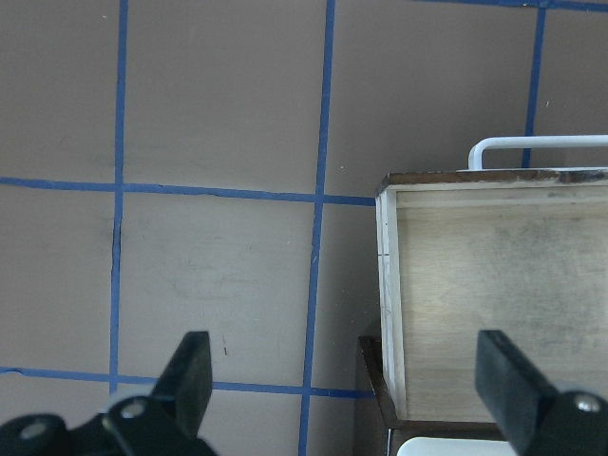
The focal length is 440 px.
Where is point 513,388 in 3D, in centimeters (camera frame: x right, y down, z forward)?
(5.2, 4.2, 11.5)

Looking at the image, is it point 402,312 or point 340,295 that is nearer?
point 402,312

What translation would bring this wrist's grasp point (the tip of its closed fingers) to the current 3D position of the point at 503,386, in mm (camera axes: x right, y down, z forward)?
(41, 5, -38)

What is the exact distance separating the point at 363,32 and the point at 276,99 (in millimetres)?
125

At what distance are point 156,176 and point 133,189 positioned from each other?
0.032 metres

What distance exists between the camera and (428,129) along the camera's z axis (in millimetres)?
519

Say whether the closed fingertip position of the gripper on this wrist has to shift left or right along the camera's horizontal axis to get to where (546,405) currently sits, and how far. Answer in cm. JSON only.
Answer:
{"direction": "right", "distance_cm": 4.3}

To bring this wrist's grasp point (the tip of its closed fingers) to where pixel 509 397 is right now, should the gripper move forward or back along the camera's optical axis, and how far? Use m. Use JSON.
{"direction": "back", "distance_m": 0.042}

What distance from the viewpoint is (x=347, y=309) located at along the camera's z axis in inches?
21.11

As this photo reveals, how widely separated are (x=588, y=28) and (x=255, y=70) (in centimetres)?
38.8

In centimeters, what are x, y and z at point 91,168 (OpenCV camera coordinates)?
(-26.1, -6.9, 52.6)

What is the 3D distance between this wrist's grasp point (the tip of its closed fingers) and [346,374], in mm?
410

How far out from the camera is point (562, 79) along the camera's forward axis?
1.685 ft

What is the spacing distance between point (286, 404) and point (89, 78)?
0.455m

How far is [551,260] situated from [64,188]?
539 mm

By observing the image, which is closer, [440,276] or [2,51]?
[440,276]

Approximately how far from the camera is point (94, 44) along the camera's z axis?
51.5cm

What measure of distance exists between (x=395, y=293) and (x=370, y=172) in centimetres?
18.5

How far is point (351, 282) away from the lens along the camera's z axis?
534mm

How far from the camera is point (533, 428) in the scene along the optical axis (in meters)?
0.081

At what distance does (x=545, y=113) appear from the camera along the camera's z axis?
1.695 ft

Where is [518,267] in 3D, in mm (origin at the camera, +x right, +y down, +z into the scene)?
(195, 38, 419)

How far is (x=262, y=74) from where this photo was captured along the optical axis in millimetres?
516

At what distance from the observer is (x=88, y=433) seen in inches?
3.84
